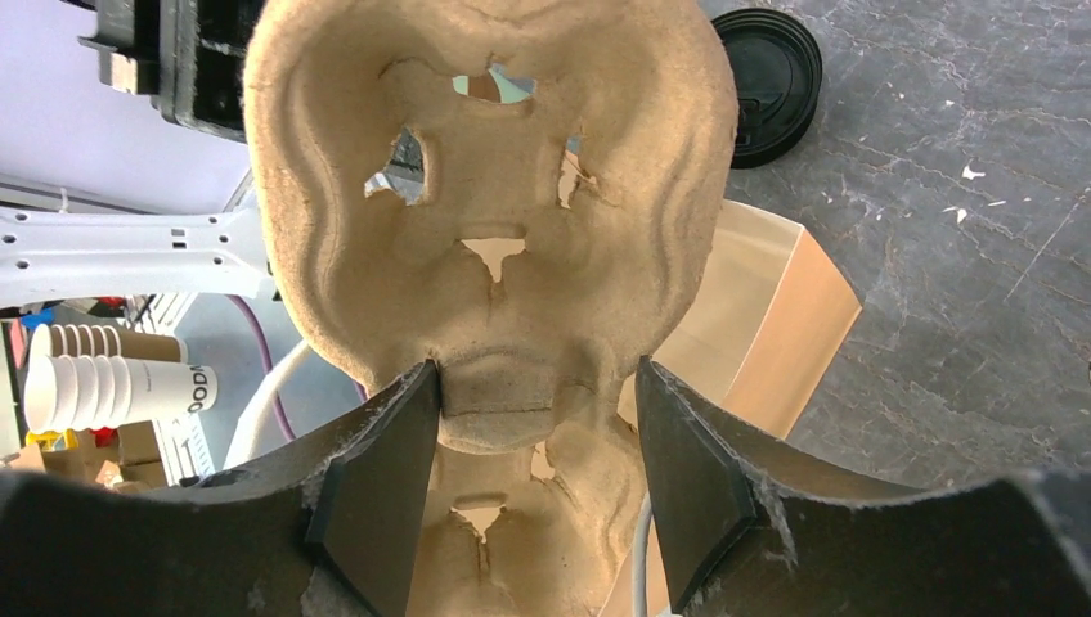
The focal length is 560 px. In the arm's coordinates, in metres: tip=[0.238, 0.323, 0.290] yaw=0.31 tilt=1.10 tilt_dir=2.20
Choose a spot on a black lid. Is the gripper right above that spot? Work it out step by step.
Black lid: at (771, 45)
Spot straight below the gripper: (539, 372)
Offset right in the image ≈ 0.030 m
Offset up in the image ≈ 0.209 m
Image right, in the arm's axes = (cos(yaw), sin(yaw)) = (cos(0.31), sin(0.31)) = (0.952, 0.305)
Image up, in the arm's axes = (-sin(yaw), cos(yaw)) = (-0.305, 0.952)
Move = offset right * image right + offset up * image up = 0.030 * (0.952, 0.305) + 0.209 * (-0.305, 0.952) = (-0.035, 0.208) m
New position = tip + move = (0.238, 0.323) + (-0.035, 0.208) = (0.203, 0.531) m
Distance to move = sqrt((-0.035)^2 + 0.208^2) = 0.211 m
Lined up (within 0.02 m)? 0.211 >= 0.02, so no
